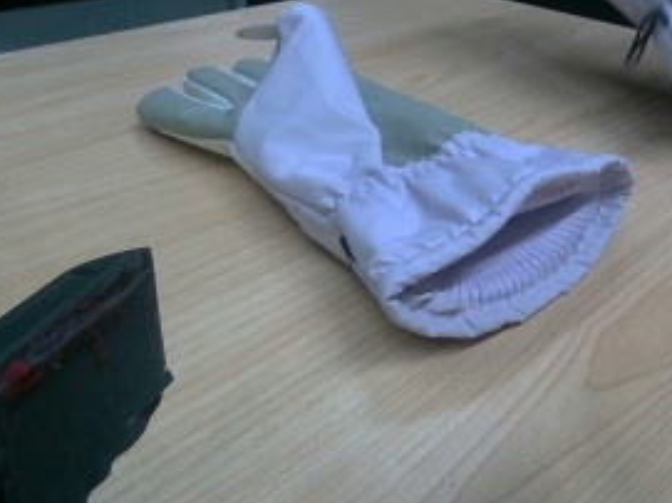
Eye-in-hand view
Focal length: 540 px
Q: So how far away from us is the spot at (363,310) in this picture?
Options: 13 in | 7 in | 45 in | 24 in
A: 7 in
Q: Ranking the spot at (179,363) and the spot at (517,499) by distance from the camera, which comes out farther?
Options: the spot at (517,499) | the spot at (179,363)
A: the spot at (179,363)
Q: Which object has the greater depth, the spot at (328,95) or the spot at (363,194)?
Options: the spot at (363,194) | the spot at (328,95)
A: the spot at (328,95)
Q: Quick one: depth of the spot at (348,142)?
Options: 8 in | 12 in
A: 8 in
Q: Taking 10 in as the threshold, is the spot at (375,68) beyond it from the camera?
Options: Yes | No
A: Yes
